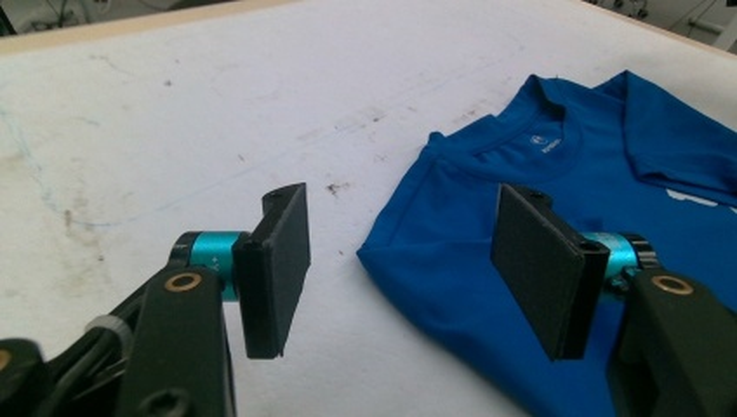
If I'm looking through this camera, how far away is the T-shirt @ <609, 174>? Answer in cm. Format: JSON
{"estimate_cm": 24.4}

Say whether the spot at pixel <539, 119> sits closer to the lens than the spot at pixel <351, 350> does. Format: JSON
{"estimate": false}

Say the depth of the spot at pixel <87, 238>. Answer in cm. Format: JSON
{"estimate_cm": 17.1}

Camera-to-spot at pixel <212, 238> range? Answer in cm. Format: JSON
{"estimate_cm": 8.2}

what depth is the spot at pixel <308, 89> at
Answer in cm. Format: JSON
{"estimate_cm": 28.1}

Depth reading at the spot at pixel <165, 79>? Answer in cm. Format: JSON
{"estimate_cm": 27.0}

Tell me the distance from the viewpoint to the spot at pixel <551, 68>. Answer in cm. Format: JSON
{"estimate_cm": 35.6}

